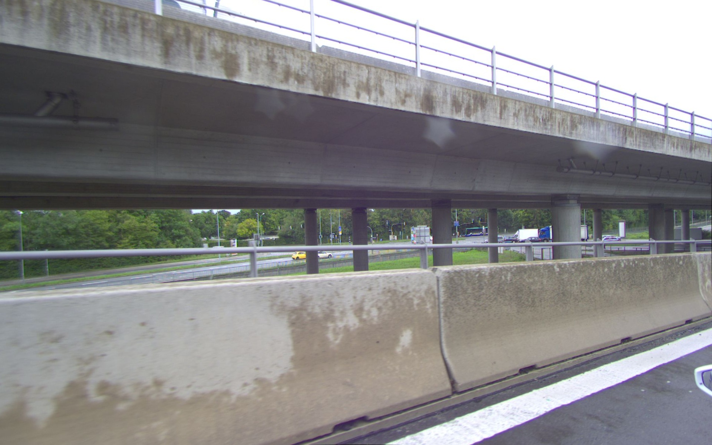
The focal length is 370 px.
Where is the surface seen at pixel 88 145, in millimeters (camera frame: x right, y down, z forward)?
(-5343, -1505, 7215)

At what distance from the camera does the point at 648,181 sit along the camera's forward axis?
64.9ft

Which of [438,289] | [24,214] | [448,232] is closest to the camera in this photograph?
[438,289]

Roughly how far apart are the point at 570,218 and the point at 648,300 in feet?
42.0

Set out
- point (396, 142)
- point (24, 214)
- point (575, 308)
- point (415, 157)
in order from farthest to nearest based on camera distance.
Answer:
point (24, 214), point (415, 157), point (396, 142), point (575, 308)

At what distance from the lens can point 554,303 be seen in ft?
13.6

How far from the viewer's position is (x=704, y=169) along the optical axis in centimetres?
1952

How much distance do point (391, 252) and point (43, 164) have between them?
214 feet

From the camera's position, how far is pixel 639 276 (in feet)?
17.5

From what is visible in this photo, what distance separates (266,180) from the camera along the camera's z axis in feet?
30.7

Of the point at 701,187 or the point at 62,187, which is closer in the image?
the point at 62,187

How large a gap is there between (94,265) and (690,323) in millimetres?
85677

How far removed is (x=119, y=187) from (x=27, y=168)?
24.3 ft

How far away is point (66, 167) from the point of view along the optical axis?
23.6 feet

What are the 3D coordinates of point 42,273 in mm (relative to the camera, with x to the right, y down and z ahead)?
(-56077, 8184, 64682)

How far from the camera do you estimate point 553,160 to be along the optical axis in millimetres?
14614

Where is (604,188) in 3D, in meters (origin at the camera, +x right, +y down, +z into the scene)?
(12.03, -1.73, 17.86)

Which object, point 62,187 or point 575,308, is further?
point 62,187

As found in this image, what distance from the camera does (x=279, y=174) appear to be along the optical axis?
9461mm

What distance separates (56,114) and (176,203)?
17184 mm

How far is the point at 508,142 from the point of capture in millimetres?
10976

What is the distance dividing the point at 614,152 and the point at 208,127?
45.9 ft

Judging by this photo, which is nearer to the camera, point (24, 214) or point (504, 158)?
point (504, 158)
